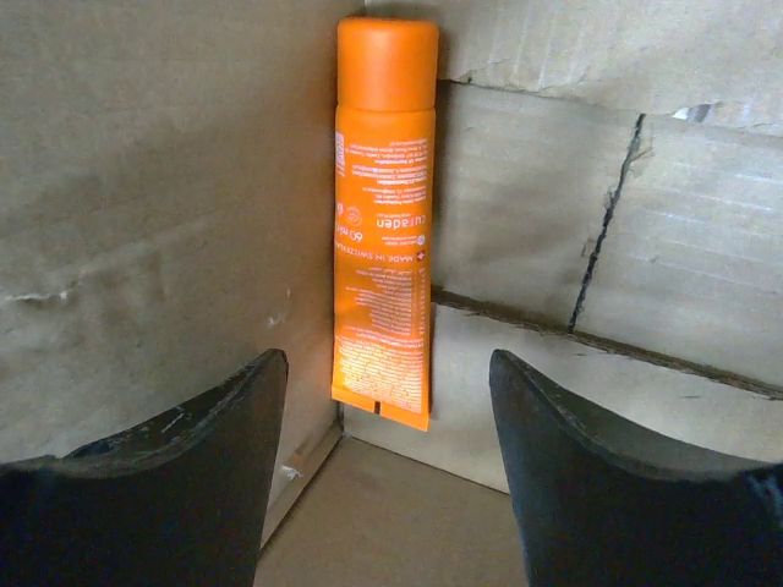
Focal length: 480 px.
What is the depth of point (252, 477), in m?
0.109
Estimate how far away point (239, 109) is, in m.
0.114
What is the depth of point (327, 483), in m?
0.212
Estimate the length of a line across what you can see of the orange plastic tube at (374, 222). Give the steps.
Real size ≈ 3.3 cm
Endpoints: (336, 222), (431, 224)
Size in pixels = √((431 - 336)² + (224 - 222)²) = 95 px
